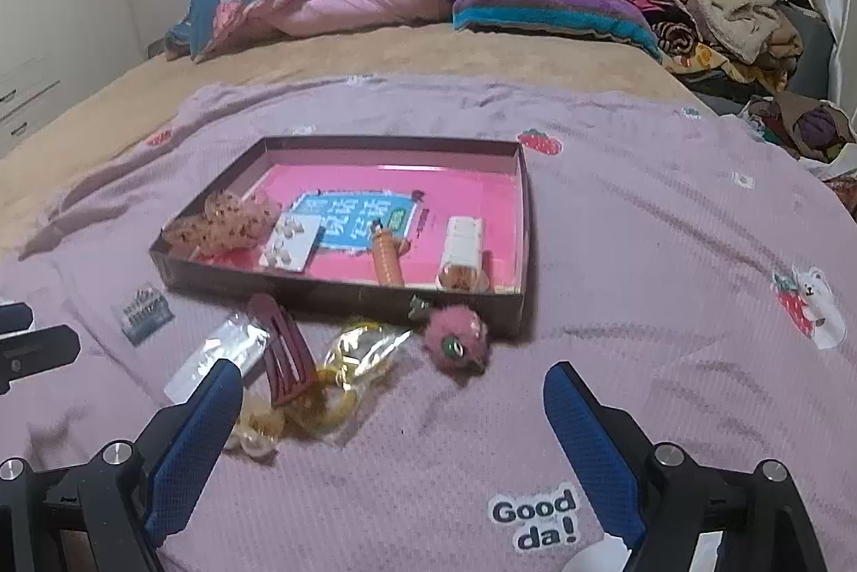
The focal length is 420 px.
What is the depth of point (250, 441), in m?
0.212
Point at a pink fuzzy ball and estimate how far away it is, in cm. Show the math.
Pixel: (455, 335)
Endpoints: (455, 305), (455, 372)
Size in the image = 372 - 305 = 67 px
Actual size ≈ 4.1 cm
Distance = focal length * actual size / size in the image = 420 * 4.1 / 67 = 25.7 cm
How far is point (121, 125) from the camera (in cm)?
78.5
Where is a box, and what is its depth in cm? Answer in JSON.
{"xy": [436, 180], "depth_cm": 43.4}
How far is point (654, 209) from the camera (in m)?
0.353
